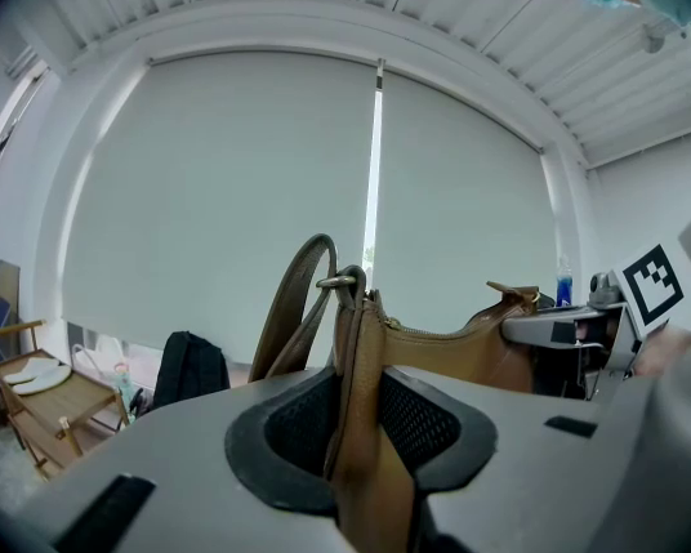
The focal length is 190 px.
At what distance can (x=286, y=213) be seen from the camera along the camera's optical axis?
77.6 centimetres

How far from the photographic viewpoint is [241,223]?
0.739 metres

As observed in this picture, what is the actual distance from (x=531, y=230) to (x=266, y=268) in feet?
5.838

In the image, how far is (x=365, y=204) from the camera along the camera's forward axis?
84.1 cm

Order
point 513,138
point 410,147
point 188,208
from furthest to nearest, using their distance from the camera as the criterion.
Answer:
point 513,138 → point 410,147 → point 188,208

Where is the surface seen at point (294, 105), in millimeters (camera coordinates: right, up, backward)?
(-276, 881, -789)

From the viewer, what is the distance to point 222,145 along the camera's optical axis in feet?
2.363

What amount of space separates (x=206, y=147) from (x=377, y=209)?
86.3 cm

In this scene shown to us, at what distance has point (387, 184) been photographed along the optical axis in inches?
33.72

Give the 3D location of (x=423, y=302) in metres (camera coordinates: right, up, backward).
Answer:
(0.365, -0.123, -0.865)

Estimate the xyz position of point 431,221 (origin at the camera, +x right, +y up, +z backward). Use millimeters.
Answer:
(427, 278, -894)

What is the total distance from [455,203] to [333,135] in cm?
73.7

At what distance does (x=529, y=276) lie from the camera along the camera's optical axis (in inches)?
41.50

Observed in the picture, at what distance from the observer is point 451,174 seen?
940 millimetres

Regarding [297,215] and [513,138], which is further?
[513,138]

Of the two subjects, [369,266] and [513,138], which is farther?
[513,138]

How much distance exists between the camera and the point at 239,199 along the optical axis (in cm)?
73.7

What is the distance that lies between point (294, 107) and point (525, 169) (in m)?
1.806

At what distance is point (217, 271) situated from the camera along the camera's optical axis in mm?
714

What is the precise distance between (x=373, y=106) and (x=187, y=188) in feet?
3.423

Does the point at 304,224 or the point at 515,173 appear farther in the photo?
the point at 515,173

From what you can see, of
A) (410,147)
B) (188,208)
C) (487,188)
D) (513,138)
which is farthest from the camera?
(513,138)

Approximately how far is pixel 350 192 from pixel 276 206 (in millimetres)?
328
